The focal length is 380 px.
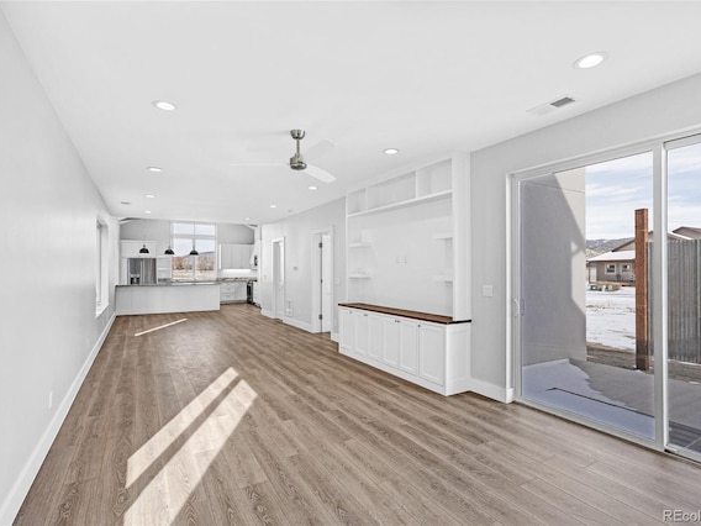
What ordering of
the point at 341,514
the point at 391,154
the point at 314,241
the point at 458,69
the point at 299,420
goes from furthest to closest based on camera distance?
the point at 314,241, the point at 391,154, the point at 299,420, the point at 458,69, the point at 341,514

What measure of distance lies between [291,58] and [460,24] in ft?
3.31

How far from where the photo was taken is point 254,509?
2153mm

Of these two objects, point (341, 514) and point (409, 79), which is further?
point (409, 79)

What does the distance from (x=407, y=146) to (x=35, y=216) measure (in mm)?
3261

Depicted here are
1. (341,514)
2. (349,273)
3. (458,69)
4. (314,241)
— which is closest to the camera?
(341,514)

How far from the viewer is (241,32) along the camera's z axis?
6.87 feet

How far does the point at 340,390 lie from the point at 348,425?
931mm

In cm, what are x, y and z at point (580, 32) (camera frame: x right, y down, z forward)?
(129, -129, 213)

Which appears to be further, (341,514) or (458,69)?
(458,69)

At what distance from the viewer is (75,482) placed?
7.90ft

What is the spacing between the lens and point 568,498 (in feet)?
7.41

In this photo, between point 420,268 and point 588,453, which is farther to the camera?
point 420,268

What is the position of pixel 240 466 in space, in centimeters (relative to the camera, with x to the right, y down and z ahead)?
(-76, 140, 260)

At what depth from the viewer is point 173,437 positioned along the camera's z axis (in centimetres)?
303

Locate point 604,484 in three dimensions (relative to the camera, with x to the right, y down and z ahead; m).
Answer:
(1.59, 1.39, 2.39)

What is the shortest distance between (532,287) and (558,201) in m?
0.84

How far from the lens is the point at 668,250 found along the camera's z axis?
2797mm

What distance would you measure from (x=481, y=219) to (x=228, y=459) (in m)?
3.29

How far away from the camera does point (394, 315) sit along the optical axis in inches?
191

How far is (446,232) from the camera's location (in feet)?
15.2

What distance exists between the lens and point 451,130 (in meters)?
3.59

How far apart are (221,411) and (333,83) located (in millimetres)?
3021
